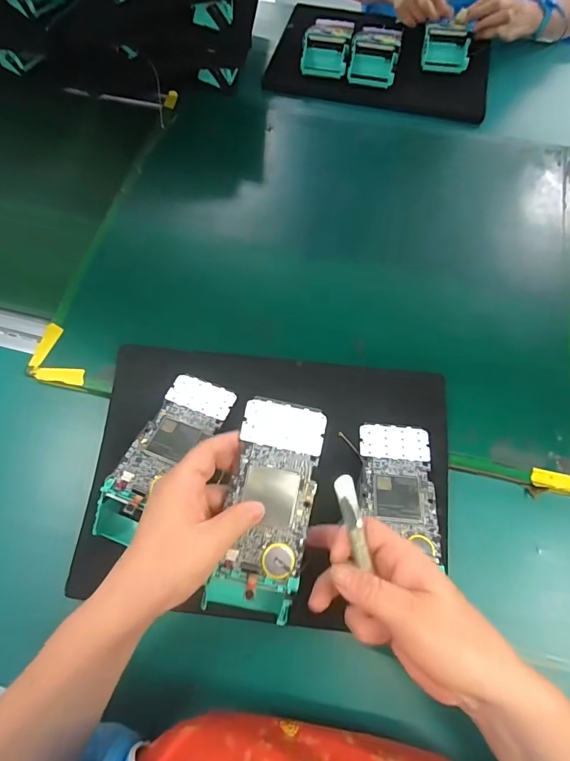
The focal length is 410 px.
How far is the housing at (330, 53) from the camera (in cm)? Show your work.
Endpoints: (330, 19), (321, 78)
True size ≈ 9.4 cm
Size in pixels = √((330 - 321)² + (78 - 19)²) = 60 px
Depth = focal length × true size / size in pixels = 410 × 9.4 / 60 = 64.2 cm
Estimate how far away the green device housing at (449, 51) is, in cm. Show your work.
Endpoints: (446, 22), (446, 73)
True size ≈ 8.2 cm
Size in pixels = 73 - 22 = 51 px
Depth = focal length × true size / size in pixels = 410 × 8.2 / 51 = 65.9 cm
